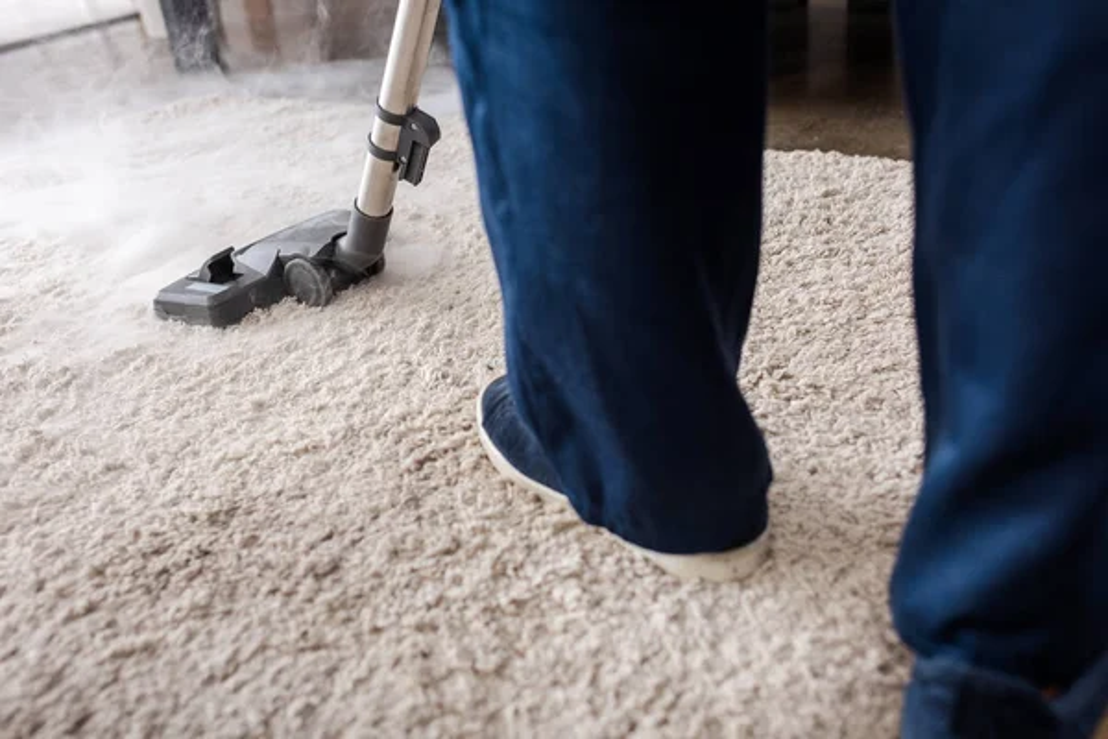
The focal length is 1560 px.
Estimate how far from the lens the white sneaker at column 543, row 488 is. 4.1ft
